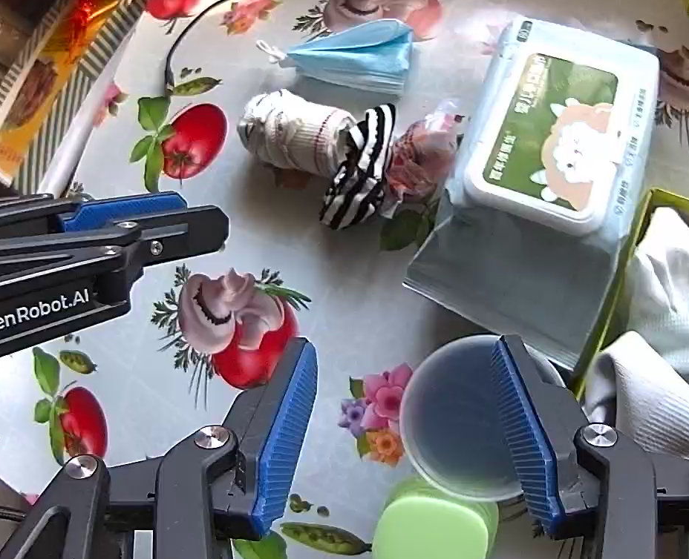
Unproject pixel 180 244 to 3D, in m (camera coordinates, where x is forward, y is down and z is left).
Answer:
(0.162, -0.012, 0.061)

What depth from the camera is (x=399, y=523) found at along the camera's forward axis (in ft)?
0.569

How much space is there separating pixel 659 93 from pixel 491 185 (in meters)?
0.166

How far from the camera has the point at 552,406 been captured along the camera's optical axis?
8.7 cm

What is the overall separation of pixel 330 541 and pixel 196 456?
0.666ft

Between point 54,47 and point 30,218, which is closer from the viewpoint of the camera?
point 30,218

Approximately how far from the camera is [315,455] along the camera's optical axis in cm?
25.4

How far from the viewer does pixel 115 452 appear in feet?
1.002

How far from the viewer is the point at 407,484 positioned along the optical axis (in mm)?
198

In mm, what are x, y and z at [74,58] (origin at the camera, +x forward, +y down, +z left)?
(461, -267, 357)

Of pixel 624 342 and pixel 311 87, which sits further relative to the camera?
pixel 311 87

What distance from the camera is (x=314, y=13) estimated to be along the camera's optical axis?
0.332 metres

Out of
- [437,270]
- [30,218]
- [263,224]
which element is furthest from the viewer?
[263,224]

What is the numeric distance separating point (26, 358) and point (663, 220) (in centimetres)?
50.6

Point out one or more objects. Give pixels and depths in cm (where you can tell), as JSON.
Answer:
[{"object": "green sponge", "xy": [435, 541], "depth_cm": 16.6}, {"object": "round clear lid", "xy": [453, 416]}, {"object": "white sock", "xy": [676, 290], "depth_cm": 17.0}]

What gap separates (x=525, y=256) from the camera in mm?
189

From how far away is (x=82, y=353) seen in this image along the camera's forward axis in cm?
33.7

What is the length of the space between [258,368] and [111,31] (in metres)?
0.416
